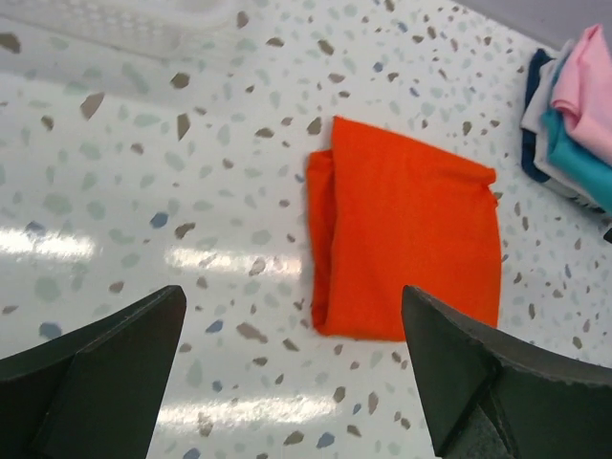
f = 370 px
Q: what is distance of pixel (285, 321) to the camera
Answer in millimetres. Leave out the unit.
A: 349
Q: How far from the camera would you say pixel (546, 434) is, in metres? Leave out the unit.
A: 0.060
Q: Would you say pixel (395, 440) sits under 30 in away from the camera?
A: yes
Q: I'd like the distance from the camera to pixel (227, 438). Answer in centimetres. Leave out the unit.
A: 31.0
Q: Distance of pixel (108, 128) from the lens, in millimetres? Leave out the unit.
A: 314
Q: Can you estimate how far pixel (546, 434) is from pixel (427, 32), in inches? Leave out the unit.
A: 21.5
